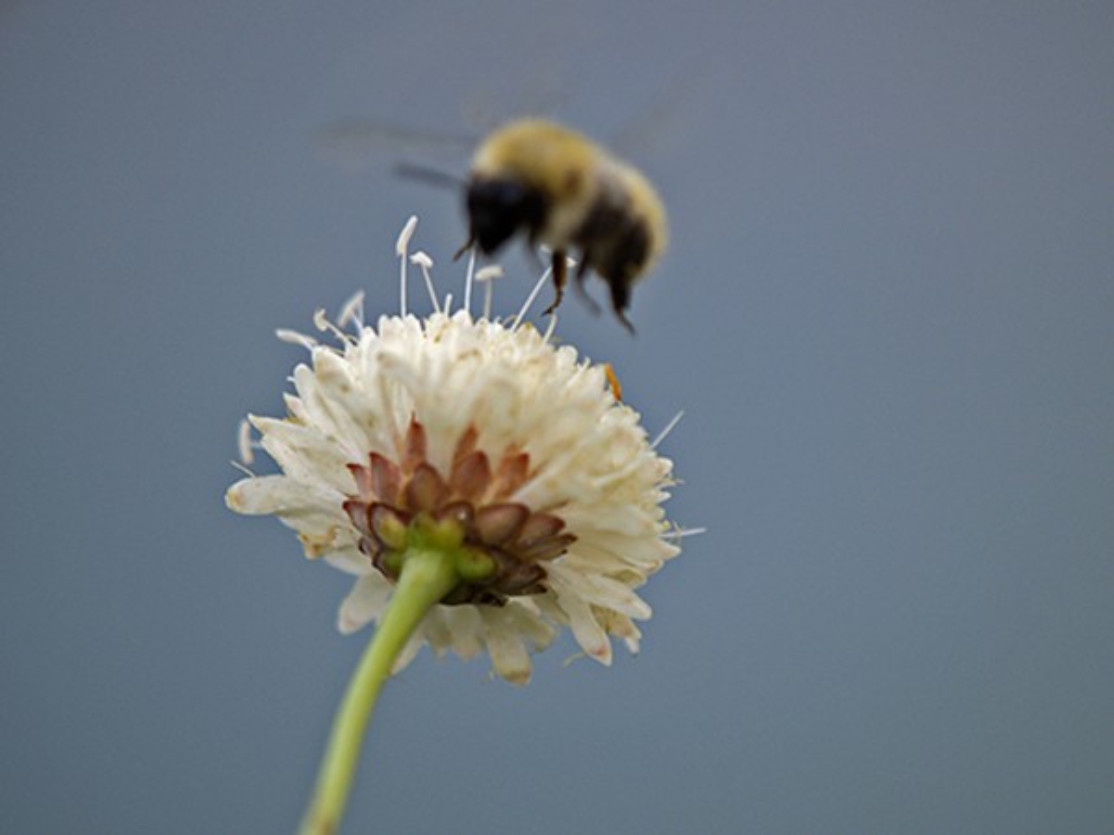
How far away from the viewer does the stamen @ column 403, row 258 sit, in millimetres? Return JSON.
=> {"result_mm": 151}
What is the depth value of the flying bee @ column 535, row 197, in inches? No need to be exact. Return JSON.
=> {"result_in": 5}
